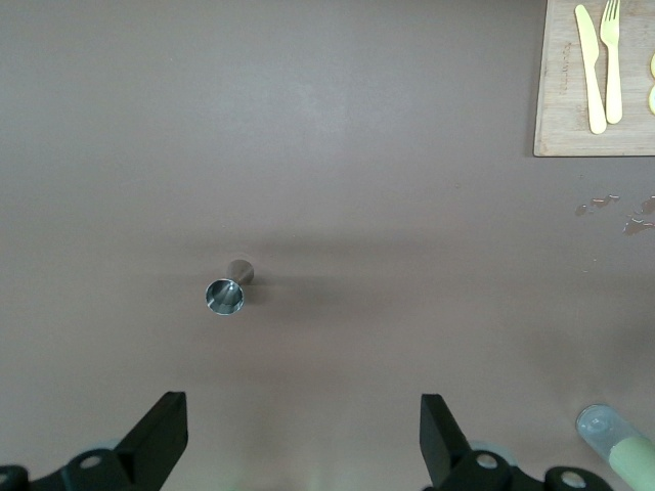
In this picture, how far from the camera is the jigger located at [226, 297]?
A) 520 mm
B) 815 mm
A
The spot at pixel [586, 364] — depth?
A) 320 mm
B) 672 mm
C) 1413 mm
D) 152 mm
B
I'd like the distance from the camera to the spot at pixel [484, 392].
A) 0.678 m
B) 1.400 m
A
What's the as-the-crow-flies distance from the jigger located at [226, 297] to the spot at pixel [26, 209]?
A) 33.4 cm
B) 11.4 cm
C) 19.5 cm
A
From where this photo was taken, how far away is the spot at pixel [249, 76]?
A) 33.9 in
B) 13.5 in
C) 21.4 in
C
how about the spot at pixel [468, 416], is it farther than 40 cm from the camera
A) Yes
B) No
A
